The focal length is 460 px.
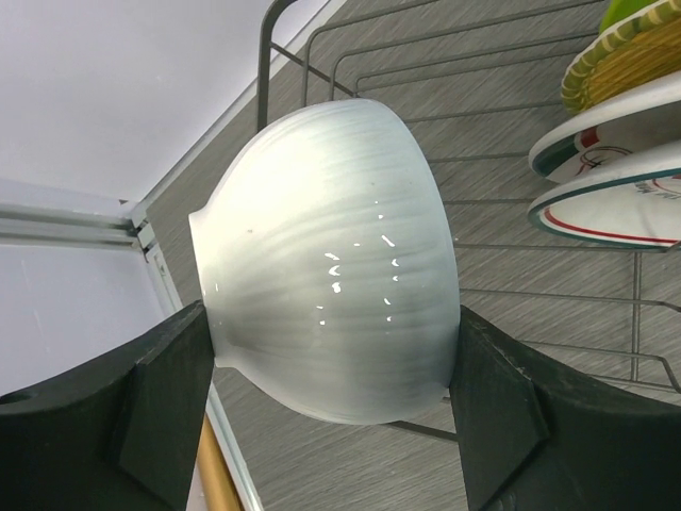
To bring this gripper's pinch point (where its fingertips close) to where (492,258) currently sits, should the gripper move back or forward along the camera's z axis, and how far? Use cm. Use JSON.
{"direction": "forward", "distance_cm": 17.5}

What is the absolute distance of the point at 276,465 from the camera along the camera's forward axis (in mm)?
415

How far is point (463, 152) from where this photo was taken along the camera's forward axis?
338 millimetres

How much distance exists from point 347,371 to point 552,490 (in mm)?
56

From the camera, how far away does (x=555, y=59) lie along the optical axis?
0.31 meters

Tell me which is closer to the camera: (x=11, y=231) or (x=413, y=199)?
(x=413, y=199)

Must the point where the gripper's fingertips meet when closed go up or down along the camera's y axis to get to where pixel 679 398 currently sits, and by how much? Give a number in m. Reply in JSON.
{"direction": "down", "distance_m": 0.065}

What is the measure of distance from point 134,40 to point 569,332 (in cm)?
39.3

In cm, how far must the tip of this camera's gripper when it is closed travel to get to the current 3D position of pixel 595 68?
14.1

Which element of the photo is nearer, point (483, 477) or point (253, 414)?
point (483, 477)

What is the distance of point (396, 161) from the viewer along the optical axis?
0.12 metres

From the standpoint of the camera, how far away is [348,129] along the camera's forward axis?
0.405ft

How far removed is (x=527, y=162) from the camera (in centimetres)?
31.5

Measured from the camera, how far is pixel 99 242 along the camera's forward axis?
0.54 m

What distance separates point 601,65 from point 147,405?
7.55 inches

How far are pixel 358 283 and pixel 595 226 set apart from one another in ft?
0.55

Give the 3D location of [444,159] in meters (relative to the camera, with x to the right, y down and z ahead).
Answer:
(0.077, -0.072, 0.343)

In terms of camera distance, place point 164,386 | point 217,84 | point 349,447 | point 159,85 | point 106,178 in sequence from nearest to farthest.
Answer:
point 164,386, point 349,447, point 159,85, point 217,84, point 106,178

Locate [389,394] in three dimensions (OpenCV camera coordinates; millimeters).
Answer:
(13, 36, 120)

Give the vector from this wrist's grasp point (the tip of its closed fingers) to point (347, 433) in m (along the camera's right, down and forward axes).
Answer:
(0.010, 0.128, 0.229)

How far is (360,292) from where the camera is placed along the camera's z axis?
11.4 cm

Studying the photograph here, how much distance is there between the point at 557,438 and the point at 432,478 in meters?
0.30

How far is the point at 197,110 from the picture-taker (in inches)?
18.15

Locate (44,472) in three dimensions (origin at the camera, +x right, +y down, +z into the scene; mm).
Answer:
(-40, 29, 61)

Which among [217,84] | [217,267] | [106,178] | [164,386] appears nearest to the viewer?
[164,386]

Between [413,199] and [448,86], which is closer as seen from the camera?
[413,199]

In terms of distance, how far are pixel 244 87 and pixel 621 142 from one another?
14.76 inches
